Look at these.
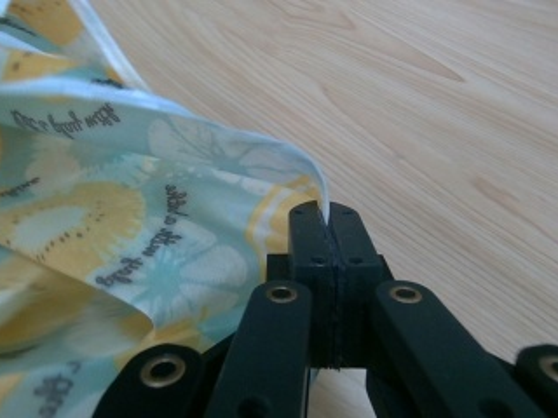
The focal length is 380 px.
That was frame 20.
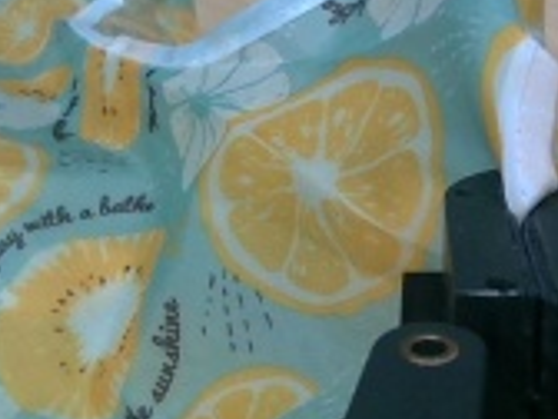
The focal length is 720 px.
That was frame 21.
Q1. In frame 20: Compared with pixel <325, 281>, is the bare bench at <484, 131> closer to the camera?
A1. No.

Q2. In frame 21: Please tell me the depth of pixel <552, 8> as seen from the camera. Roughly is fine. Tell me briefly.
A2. Its depth is about 35 cm.

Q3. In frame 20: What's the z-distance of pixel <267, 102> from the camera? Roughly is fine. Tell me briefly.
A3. Approximately 20 cm.

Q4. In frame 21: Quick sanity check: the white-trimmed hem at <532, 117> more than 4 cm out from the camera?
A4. Yes.

